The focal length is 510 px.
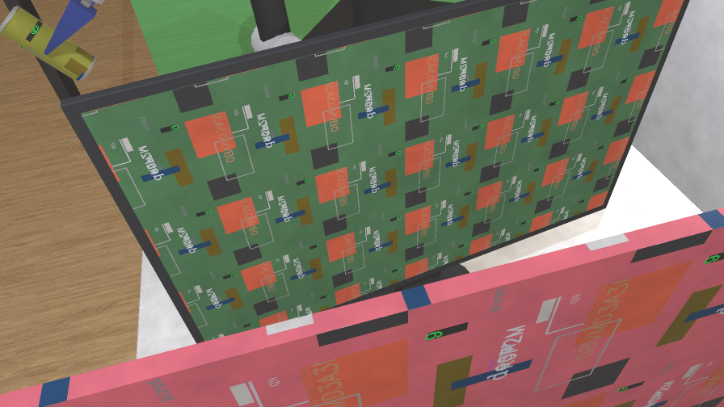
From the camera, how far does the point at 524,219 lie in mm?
634

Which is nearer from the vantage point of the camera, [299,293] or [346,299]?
[299,293]

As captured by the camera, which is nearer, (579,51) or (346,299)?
(579,51)

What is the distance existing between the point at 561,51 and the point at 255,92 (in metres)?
0.286

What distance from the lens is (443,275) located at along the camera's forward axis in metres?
0.782

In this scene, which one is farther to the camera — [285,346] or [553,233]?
[553,233]

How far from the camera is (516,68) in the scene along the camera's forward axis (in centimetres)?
46.2

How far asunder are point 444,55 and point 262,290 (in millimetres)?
295

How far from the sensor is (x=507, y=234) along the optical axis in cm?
64.2

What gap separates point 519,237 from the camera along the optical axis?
0.659m

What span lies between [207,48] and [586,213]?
1120 millimetres

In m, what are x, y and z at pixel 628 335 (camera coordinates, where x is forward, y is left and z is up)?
(0.575, -0.302, -0.150)

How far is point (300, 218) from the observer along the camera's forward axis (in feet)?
1.579

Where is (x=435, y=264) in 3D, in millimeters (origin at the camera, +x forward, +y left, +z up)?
(624, -91, -75)

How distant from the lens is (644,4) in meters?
0.471

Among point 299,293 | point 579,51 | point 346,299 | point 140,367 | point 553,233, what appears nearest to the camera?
point 140,367

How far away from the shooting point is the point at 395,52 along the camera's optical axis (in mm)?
401

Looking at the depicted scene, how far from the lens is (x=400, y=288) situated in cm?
66.0

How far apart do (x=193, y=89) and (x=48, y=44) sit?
61.0 centimetres

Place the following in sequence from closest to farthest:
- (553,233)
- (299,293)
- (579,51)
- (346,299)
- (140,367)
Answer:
1. (140,367)
2. (579,51)
3. (299,293)
4. (346,299)
5. (553,233)

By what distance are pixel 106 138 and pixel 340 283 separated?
301mm

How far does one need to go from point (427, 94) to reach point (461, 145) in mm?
82

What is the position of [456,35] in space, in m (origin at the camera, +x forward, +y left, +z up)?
(0.413, -0.077, 0.136)
